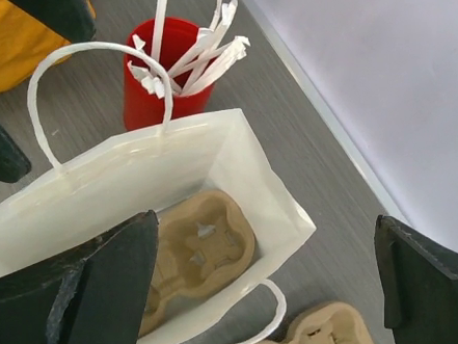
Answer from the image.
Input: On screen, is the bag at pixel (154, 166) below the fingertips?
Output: No.
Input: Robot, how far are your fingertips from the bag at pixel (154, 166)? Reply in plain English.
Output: The Euclidean distance from the gripper fingertips to the bag at pixel (154, 166) is 0.235 meters.
